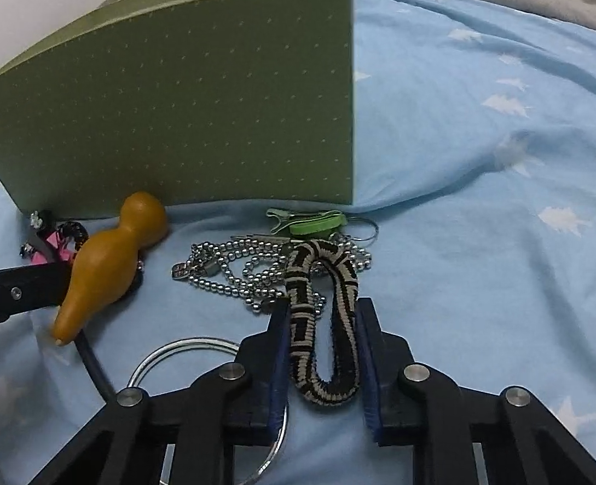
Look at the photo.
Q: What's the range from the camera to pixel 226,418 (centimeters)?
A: 6.8 cm or so.
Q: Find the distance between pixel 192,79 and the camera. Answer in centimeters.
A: Roughly 11.6 cm.
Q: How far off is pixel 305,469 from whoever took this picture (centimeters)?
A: It's 8.8 cm away.
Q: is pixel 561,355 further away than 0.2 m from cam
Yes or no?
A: no
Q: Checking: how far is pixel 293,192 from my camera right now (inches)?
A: I'd say 6.1 in.
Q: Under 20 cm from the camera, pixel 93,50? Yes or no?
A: yes
